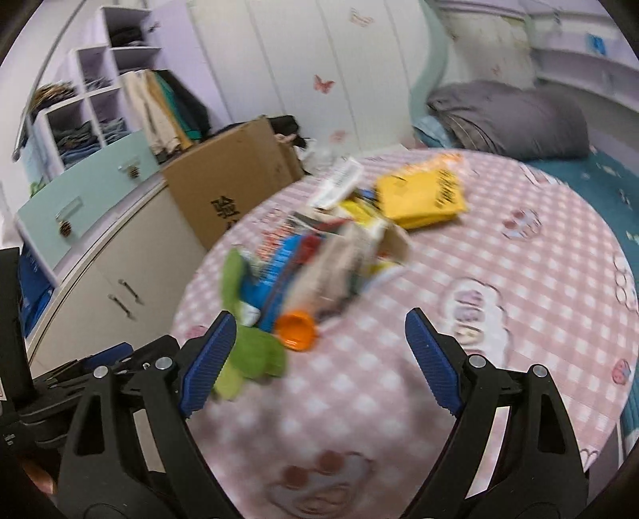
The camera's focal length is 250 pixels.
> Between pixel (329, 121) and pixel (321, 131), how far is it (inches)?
3.3 in
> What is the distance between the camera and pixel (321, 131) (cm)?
142.8 cm
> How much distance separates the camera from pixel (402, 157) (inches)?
16.9 in
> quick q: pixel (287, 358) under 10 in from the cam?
yes
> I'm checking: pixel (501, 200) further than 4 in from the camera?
yes
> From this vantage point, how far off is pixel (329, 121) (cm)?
138.9 cm
